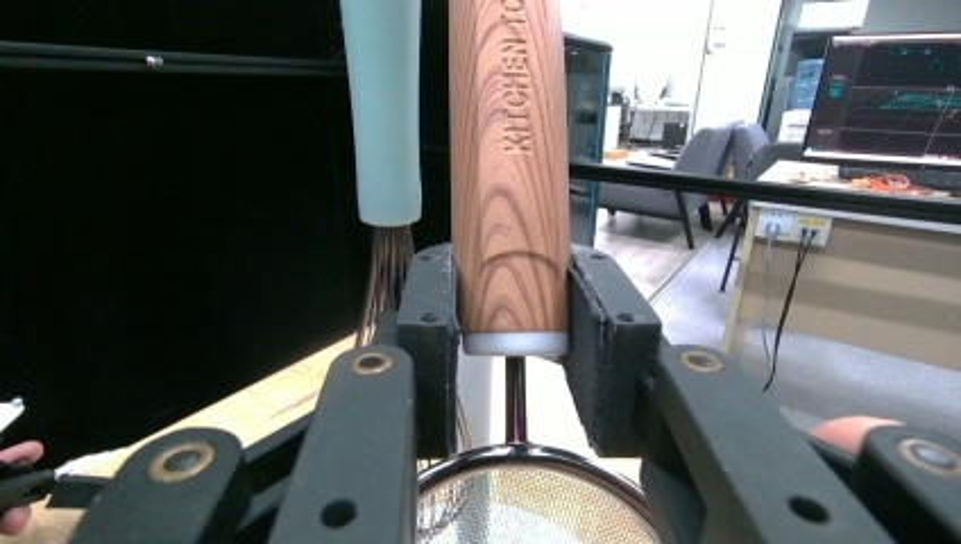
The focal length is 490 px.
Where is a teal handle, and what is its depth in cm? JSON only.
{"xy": [381, 112], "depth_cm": 14.6}
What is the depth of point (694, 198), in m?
3.126
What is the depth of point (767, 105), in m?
3.919
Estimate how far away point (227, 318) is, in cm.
119.9
